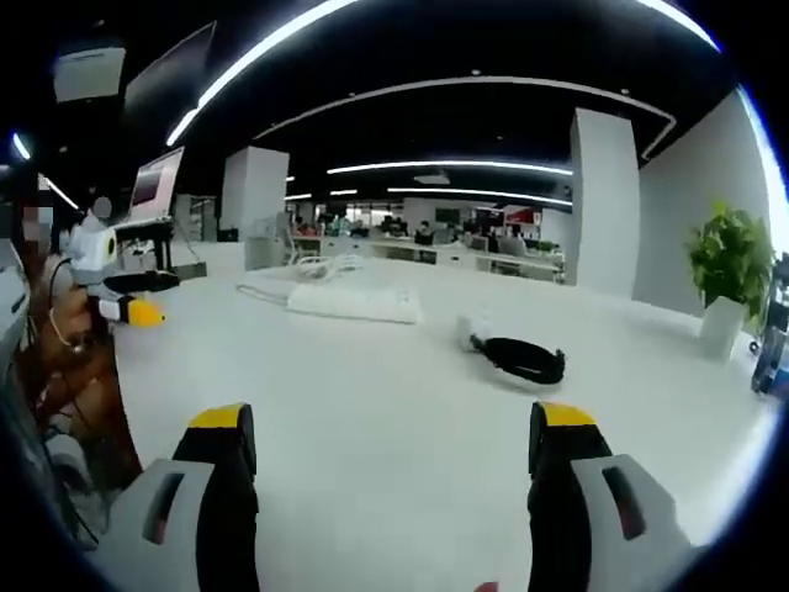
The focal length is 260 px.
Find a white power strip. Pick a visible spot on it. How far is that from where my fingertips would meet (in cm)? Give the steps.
Where the fingertips would meet: at (415, 399), depth ~ 12.8 cm
White power strip: at (396, 305), depth ~ 38.1 cm
Forward = object depth - fingertip depth = 38.1 - 12.8 = 25.3 cm
Right of the fingertips ~ -0.7 cm
Down from the fingertips ~ -3.7 cm
Straight-line distance = sqrt(forward**2 + right**2 + down**2) = sqrt(25.3**2 + (-0.7)**2 + (-3.7)**2) = 25.6 cm
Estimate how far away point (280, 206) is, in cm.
439.5
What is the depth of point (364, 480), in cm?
12.5
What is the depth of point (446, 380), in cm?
24.3
